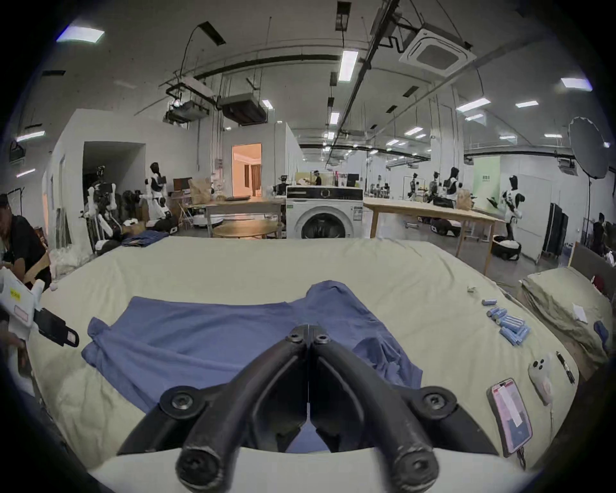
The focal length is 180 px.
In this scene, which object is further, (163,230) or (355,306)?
(163,230)

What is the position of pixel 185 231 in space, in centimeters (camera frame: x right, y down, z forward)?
(-264.4, -32.0, 338.7)

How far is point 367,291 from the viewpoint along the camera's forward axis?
0.48 metres

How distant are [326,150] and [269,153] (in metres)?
2.94

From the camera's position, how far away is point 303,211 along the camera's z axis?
1347 millimetres

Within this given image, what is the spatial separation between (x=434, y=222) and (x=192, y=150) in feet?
24.41

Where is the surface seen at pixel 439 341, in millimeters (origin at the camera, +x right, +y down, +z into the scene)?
(275, 199, 285)

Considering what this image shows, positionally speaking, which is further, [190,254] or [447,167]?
[447,167]

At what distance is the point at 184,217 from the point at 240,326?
4773 millimetres

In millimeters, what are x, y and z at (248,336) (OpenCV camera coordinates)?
(-115, 175, 316)

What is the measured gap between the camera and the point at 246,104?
391.2cm

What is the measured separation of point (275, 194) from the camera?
272.2 centimetres

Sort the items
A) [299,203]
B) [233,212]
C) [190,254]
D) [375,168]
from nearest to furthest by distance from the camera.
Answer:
1. [190,254]
2. [299,203]
3. [233,212]
4. [375,168]

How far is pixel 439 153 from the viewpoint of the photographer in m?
4.62

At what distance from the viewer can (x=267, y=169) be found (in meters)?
5.85

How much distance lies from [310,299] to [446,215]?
1.52m

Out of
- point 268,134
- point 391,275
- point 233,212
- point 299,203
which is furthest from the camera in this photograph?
point 268,134

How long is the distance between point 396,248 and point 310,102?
28.760 feet

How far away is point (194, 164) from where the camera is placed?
5.04m

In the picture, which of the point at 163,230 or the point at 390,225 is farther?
the point at 390,225

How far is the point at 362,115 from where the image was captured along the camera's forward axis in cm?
703.8

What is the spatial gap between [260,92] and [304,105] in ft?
7.05

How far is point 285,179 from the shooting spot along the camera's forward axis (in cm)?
266.7
